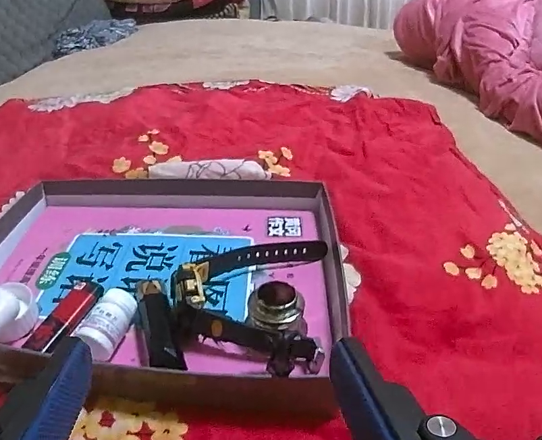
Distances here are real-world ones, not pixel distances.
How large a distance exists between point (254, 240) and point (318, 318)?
0.11 m

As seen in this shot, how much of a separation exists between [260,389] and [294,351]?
34 millimetres

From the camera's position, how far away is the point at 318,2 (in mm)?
2551

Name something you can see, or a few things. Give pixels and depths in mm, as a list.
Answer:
- black-and-yellow watch [195, 287]: 255 mm
- shallow grey box [181, 189]: 406 mm
- small metal jar [276, 304]: 251 mm
- red lighter [63, 316]: 263 mm
- white pill bottle [107, 319]: 245 mm
- black hair clip [286, 351]: 232 mm

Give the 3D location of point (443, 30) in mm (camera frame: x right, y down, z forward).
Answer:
(427, -449, 867)

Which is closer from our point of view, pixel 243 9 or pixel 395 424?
pixel 395 424

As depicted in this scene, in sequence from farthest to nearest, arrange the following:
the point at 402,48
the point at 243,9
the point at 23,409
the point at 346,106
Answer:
the point at 243,9
the point at 402,48
the point at 346,106
the point at 23,409

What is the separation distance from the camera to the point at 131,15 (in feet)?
5.70

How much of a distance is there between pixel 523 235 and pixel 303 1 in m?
2.64

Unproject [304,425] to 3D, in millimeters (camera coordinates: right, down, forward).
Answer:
(22, 119, 223)

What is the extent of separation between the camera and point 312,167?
0.51 metres

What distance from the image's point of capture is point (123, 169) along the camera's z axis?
0.48m

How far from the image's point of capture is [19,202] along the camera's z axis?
0.37m

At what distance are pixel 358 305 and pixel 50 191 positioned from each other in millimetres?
335

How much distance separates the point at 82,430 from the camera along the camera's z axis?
20.8 cm

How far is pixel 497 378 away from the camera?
24.4cm

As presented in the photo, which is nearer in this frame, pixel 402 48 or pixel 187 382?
pixel 187 382

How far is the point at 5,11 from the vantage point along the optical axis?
0.97m
